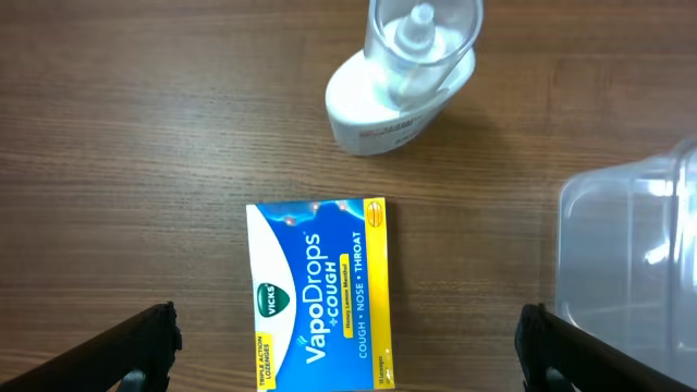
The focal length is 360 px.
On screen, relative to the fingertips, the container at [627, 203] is higher.
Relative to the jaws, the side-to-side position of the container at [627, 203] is 17.8 centimeters right.
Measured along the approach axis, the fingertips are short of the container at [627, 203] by 12.9 centimeters.
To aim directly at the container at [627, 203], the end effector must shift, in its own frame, down.
